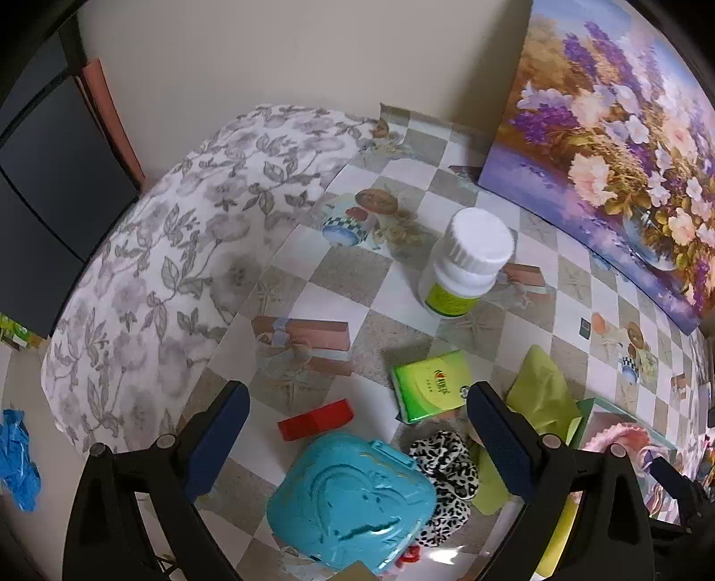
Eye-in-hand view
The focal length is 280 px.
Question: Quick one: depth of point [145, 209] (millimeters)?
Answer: The depth is 324 mm.

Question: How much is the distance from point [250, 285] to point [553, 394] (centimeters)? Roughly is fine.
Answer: I'd say 33 cm.

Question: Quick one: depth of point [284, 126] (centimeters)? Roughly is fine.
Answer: 40 cm from the camera.

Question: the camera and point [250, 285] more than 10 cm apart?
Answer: Yes

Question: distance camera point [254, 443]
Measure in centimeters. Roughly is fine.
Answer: The depth is 21 cm.

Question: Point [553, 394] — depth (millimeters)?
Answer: Roughly 214 mm.

